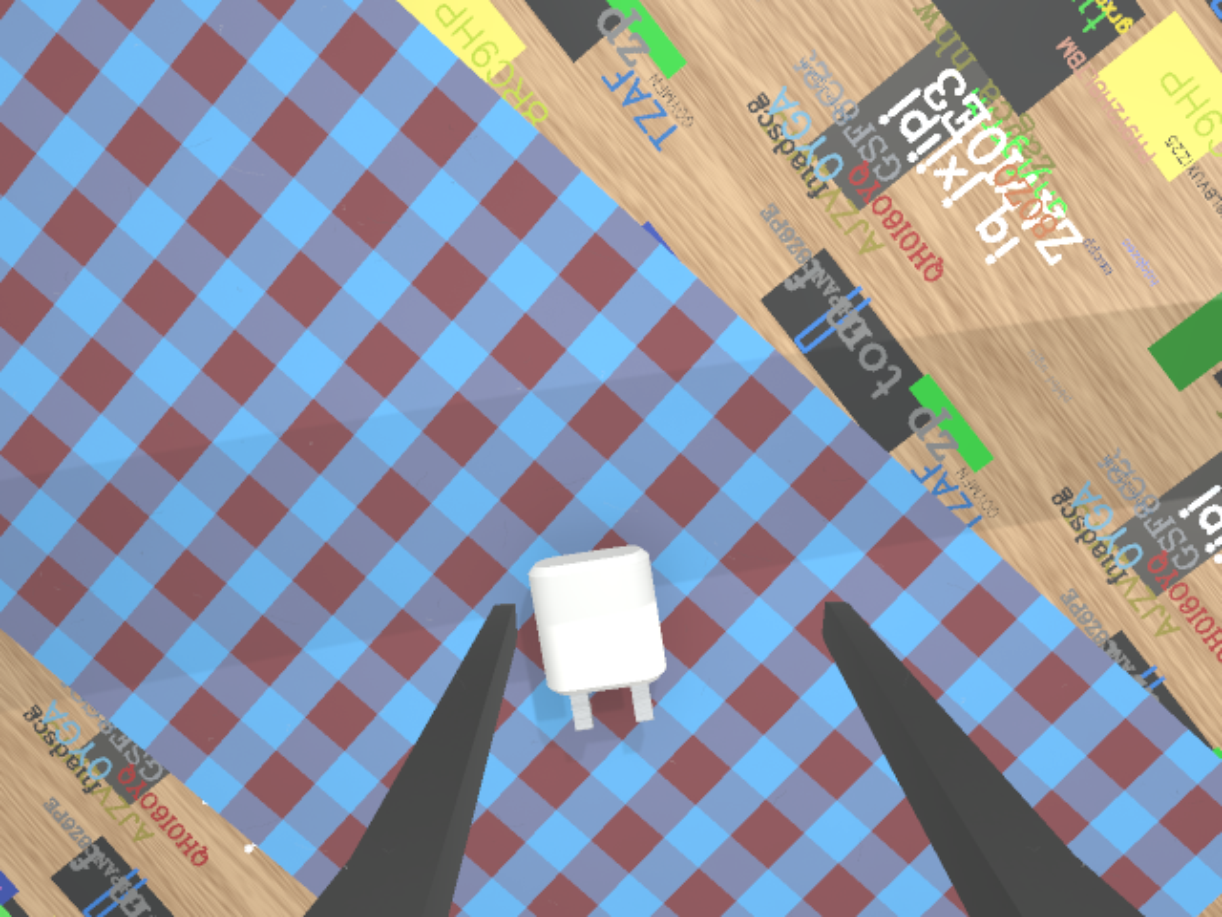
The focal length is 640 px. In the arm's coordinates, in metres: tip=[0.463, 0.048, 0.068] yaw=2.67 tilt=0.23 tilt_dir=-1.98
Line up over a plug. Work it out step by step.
Plug: at (598, 627)
Going straight down, the gripper lands at: (649, 519)
Error right in the image ≈ -0.019 m
Error up in the image ≈ -0.034 m
Image right, in the arm's axes = (cos(yaw), sin(yaw)) = (cos(2.67), sin(2.67)) = (-0.891, 0.454)
Image up, in the arm's axes = (-sin(yaw), cos(yaw)) = (-0.454, -0.891)
Move = error right × image right + error up × image up = -0.019 × (-0.891, 0.454) + (-0.034) × (-0.454, -0.891) = (0.032, 0.022) m
Target = tip + move = (0.463, 0.048) + (0.032, 0.022) = (0.495, 0.070) m
Length of the move = √(0.032² + 0.022²) = 0.039 m
Lined up already (within 0.02 m)? 0.039 ≥ 0.02, so no
